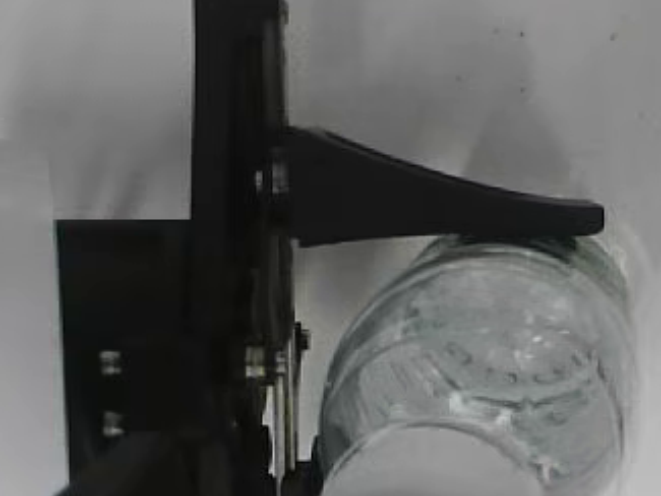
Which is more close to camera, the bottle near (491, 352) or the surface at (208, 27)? the bottle near (491, 352)
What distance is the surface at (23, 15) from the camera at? about 31.5 cm
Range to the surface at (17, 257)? about 14.8 cm
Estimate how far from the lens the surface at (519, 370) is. about 16.6 cm
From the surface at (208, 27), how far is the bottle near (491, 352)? about 9.7 cm
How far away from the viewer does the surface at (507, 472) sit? about 12.4 cm
